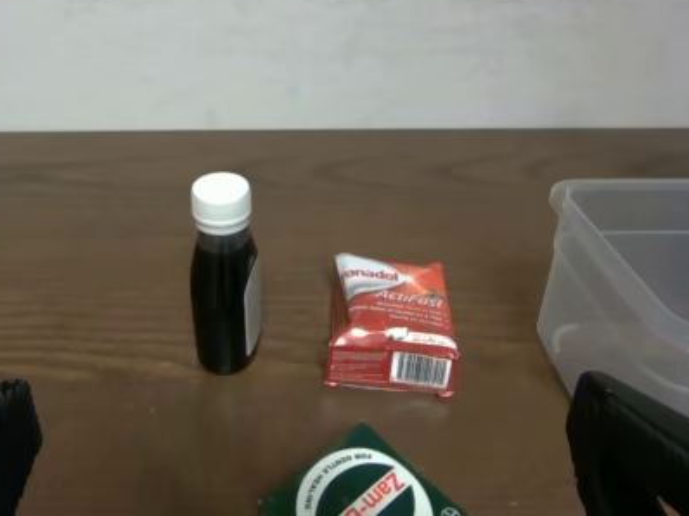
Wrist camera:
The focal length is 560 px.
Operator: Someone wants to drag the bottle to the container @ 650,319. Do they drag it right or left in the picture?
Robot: right
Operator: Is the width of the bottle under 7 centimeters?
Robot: Yep.
